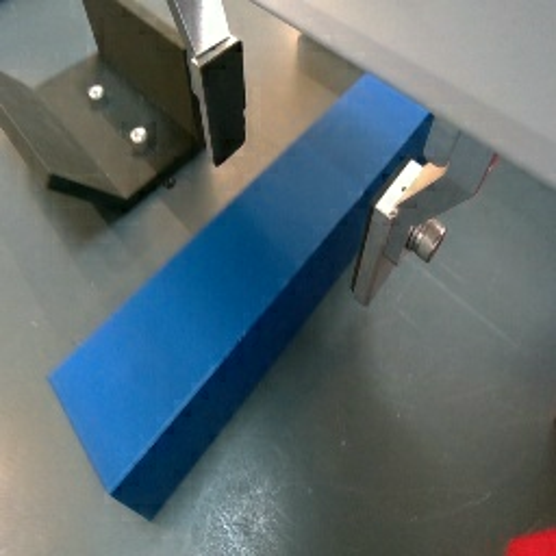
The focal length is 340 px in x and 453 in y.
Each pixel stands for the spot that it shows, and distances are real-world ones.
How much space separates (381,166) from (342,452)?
0.089 metres

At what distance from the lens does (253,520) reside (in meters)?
0.118

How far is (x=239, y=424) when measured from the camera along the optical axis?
13.3 cm

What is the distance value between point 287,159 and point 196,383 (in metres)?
0.081

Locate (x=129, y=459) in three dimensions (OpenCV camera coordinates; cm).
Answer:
(-3.9, 3.8, 9.3)

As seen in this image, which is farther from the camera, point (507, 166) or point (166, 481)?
point (507, 166)

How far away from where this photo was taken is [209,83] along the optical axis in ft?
0.455

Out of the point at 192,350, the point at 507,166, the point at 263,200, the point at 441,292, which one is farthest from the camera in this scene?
the point at 507,166

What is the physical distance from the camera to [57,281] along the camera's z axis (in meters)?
0.165

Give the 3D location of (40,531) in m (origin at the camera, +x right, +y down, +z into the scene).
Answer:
(-0.081, 0.067, 0.118)

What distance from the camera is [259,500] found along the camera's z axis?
121mm

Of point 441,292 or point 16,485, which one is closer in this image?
point 16,485

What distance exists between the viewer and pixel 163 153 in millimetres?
197

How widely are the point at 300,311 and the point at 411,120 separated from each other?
0.282 ft

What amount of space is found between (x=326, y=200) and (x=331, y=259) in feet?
0.062

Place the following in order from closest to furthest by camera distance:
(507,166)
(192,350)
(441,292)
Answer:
1. (192,350)
2. (441,292)
3. (507,166)

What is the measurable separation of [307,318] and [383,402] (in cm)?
4.1

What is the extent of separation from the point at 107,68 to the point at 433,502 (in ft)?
0.895

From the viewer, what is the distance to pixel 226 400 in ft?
0.402

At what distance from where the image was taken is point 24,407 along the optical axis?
0.137 m

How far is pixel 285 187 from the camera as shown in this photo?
13.9cm

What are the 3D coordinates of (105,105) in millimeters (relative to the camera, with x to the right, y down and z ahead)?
(-109, -84, 219)

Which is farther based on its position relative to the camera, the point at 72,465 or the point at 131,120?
the point at 131,120
